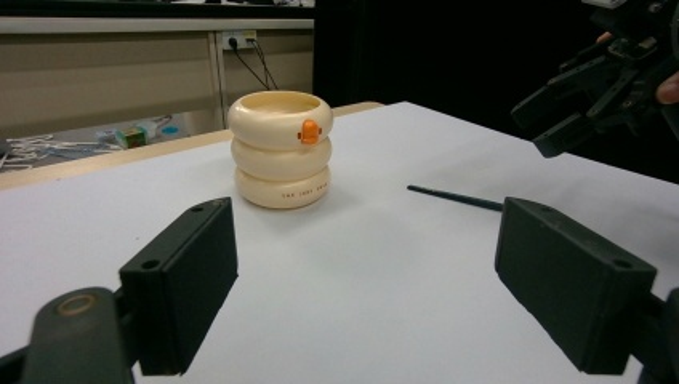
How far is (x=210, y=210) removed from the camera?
0.088 meters

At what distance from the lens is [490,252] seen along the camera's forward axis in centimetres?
31.5

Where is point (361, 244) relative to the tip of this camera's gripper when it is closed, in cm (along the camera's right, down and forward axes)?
(1.0, 3.9, 20.2)

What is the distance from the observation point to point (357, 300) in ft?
0.846

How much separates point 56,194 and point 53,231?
0.245 ft

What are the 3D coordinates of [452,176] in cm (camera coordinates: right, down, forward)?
(14.4, -2.0, 44.4)

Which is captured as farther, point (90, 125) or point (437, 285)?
point (90, 125)

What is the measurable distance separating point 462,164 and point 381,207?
0.175m

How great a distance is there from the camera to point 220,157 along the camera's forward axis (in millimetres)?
457

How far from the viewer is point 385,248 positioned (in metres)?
0.311

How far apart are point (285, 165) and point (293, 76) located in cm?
175.7

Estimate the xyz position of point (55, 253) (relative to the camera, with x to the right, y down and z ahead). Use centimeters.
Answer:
(-23.4, 5.0, 28.3)

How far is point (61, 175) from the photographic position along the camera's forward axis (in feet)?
1.416

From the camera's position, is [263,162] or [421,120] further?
[421,120]

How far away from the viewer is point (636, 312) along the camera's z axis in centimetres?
6.7

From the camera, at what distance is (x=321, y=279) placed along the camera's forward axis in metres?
0.274

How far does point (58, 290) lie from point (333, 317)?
200 millimetres

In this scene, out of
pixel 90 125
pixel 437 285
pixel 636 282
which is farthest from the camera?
pixel 90 125

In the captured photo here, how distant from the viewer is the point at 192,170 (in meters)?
0.423

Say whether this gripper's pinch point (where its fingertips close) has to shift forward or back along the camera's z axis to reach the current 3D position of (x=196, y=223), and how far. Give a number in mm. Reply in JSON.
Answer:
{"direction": "back", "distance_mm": 33}

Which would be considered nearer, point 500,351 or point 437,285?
point 500,351

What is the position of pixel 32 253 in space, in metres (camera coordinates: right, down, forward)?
(-0.251, 0.050, 0.282)

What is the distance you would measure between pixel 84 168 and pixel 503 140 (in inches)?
24.51

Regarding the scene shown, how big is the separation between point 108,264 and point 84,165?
0.855ft

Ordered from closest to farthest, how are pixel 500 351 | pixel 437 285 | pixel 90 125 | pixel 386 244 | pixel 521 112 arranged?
pixel 500 351 → pixel 437 285 → pixel 386 244 → pixel 521 112 → pixel 90 125

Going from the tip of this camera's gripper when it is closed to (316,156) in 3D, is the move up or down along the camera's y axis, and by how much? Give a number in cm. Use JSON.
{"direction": "up", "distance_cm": 4.3}

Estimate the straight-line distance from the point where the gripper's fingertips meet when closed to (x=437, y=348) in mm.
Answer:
157
